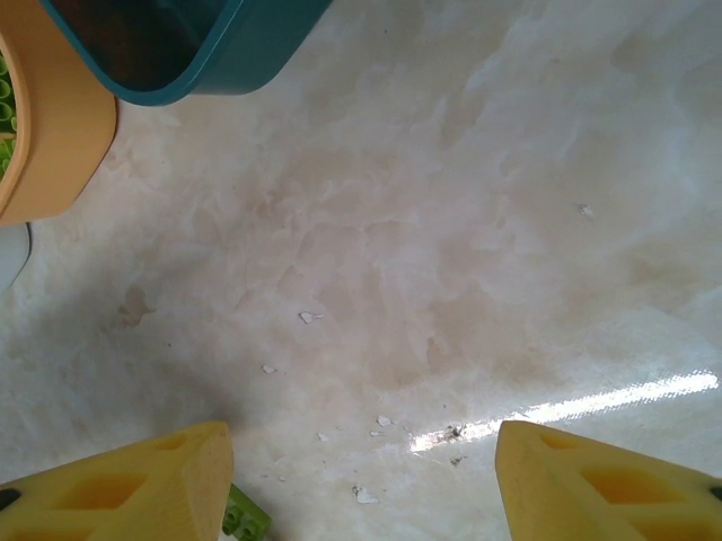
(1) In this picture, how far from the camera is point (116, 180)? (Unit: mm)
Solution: It's 310 mm away.
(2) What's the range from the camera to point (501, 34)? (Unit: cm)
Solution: Roughly 17.6 cm.
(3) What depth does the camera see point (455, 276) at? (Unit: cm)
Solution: About 20.9 cm from the camera.
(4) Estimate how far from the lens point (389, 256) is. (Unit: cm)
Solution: I'd say 22.3 cm.
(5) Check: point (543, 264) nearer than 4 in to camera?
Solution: No
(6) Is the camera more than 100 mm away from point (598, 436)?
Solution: Yes
